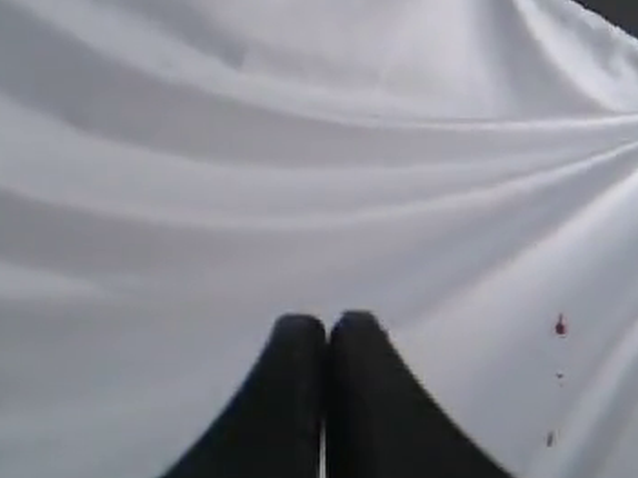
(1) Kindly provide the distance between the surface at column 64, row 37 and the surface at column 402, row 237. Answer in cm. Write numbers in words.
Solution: forty centimetres
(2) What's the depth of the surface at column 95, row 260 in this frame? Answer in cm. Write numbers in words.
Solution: eighty-seven centimetres
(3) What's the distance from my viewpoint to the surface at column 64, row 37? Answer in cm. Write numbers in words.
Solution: eighty-four centimetres
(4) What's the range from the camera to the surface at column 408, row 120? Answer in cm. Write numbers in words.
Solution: ninety-seven centimetres
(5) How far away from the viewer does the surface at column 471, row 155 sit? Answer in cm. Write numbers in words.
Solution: one hundred centimetres
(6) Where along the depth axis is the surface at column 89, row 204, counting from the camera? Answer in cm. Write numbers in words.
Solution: eighty-six centimetres
